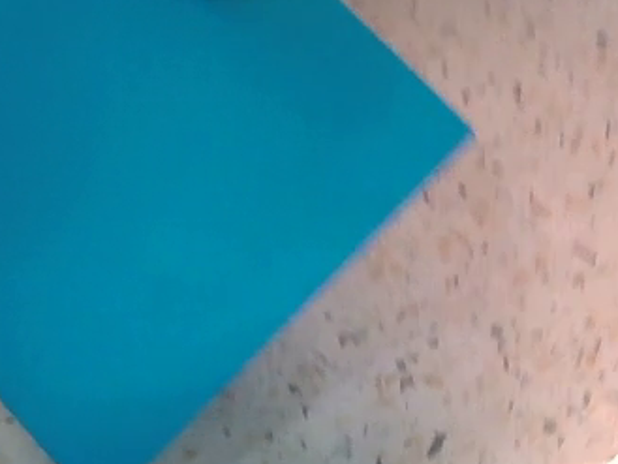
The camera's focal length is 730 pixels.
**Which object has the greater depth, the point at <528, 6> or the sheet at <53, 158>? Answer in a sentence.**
Given the point at <528, 6> and the sheet at <53, 158>, the farther one from the lens is the point at <528, 6>.

